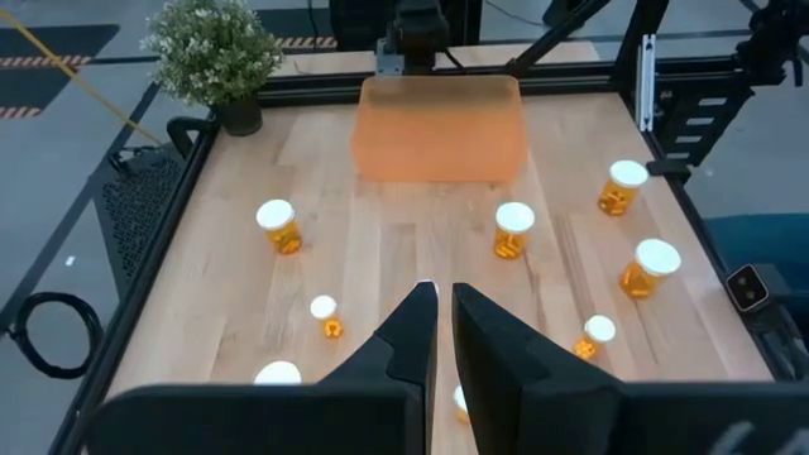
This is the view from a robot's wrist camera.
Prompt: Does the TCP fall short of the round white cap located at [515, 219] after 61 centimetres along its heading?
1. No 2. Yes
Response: 1

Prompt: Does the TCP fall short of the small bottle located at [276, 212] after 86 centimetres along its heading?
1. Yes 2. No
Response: 2

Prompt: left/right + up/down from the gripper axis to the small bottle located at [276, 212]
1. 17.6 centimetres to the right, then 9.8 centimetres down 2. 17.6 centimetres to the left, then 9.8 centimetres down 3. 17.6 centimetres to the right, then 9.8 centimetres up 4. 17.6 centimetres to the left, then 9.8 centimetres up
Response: 2

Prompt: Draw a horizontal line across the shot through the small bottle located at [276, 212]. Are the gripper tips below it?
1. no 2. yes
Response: 2

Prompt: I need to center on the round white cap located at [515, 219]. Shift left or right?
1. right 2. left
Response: 1

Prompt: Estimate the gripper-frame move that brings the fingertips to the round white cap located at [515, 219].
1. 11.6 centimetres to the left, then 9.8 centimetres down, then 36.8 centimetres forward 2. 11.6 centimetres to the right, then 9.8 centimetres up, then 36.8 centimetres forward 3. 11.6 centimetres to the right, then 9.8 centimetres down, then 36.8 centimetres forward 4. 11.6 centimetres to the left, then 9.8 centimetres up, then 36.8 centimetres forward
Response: 3

